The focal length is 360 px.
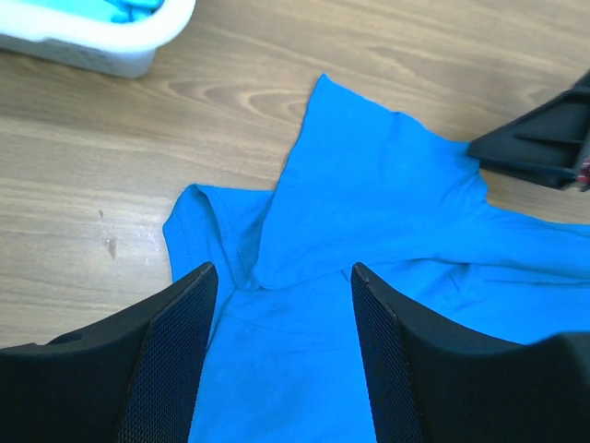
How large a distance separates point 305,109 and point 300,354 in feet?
0.658

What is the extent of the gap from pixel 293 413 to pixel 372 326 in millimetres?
198

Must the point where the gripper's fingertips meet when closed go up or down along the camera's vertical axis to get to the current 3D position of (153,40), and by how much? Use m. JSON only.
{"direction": "up", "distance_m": 0.110}

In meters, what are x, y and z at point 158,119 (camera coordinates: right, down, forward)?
(-0.107, -0.081, 0.275)

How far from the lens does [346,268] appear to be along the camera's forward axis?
0.292m

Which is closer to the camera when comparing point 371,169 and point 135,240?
point 135,240

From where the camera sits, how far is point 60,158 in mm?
254

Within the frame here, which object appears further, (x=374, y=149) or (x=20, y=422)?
(x=374, y=149)

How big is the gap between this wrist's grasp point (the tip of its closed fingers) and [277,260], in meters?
0.130

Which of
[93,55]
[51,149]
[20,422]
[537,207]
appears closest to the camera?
[20,422]

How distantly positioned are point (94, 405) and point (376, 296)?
0.072 metres

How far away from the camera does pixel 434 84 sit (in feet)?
1.145

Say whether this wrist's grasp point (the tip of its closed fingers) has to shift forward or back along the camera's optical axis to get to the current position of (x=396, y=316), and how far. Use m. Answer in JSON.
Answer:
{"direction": "back", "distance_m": 0.062}

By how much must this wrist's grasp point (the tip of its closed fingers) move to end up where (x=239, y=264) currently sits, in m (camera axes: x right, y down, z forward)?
(-0.037, 0.010, 0.122)

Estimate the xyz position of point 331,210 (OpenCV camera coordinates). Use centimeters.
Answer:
(2.8, -1.2, 29.8)

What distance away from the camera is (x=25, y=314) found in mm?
235

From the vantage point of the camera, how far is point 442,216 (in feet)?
1.067

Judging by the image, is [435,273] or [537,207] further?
[537,207]

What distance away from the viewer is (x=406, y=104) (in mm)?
337

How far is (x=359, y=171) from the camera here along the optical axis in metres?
0.311

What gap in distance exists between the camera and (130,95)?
0.894 ft

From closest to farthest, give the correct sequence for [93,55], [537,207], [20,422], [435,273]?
[20,422] → [93,55] → [435,273] → [537,207]

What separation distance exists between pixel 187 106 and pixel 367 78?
0.163 meters

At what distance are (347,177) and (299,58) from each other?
0.113m

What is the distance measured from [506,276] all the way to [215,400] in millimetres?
277

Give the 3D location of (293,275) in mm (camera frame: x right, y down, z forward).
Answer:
(-3, 38, 280)

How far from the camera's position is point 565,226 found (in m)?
0.367
